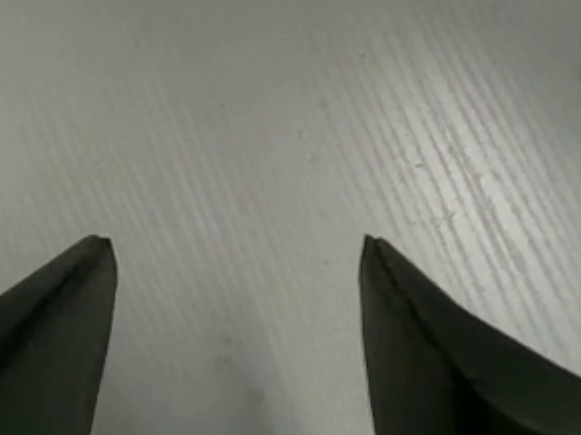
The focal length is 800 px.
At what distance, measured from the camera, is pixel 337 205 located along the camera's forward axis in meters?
0.26

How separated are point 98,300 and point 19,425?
4.5 cm

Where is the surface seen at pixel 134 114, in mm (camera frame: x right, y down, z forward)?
(-52, -35, 262)

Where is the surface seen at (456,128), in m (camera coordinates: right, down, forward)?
(0.054, -0.029, 0.260)

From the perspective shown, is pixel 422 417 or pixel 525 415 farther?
pixel 422 417

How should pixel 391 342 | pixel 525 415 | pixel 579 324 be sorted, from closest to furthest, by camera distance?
pixel 525 415 → pixel 391 342 → pixel 579 324

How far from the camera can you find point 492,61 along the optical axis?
0.857 ft

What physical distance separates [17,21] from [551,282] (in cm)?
19.8

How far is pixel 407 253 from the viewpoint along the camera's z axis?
25.7 cm

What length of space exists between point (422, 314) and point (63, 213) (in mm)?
180

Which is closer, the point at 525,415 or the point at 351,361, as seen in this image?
the point at 525,415

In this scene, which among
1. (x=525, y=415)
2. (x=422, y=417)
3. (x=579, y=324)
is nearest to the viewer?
(x=525, y=415)

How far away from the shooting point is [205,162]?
26.1 cm

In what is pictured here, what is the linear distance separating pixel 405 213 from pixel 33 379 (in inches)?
6.76

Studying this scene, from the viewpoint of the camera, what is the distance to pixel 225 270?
0.26 metres

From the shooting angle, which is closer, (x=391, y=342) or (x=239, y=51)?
(x=391, y=342)

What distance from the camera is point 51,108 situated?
0.26m

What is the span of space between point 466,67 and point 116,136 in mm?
118

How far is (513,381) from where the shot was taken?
0.09 metres

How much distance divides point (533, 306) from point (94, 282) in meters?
0.16

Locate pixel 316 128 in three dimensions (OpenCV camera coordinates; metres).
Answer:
(0.009, -0.030, 0.261)

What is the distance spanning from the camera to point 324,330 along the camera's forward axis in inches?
10.09

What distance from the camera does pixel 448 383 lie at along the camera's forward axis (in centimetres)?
8.6
